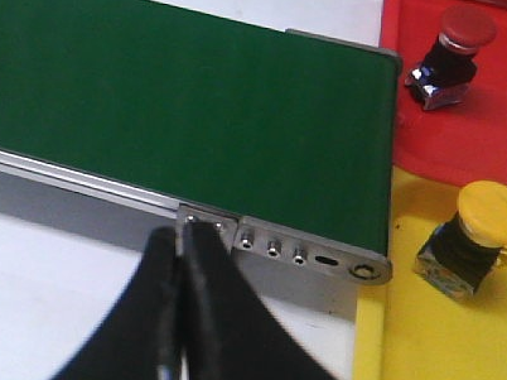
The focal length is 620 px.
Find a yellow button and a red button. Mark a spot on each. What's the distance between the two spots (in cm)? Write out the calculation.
Yellow button: pixel (495, 213), depth ≈ 33.2 cm
Red button: pixel (467, 24), depth ≈ 42.8 cm
Difference across the image ≈ 11.6 cm
Depth difference = 42.8 - 33.2 = 9.6 cm
Total distance = sqrt(difference across the image^2 + depth difference^2) = sqrt(11.6^2 + 9.6^2) = 15.1 cm
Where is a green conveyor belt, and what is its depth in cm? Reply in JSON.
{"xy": [187, 105], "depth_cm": 37.6}
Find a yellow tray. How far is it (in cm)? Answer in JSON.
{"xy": [501, 355], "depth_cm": 35.9}
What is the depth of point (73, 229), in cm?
39.4
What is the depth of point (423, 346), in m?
0.360
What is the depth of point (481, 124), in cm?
47.2
